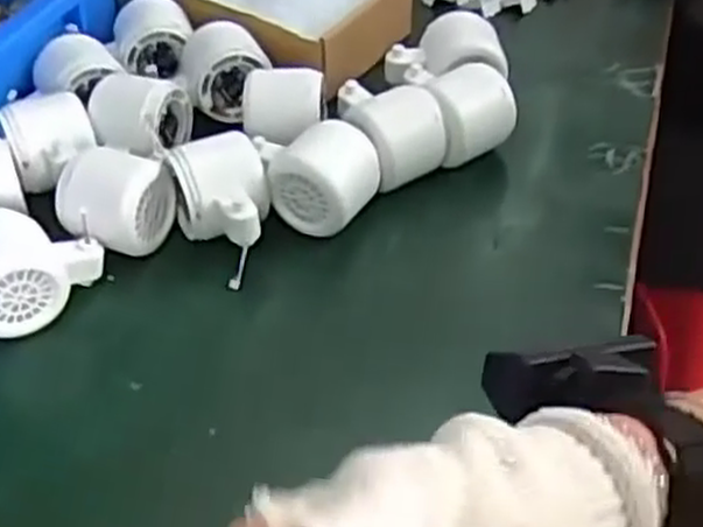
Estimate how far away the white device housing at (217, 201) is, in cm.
54.0
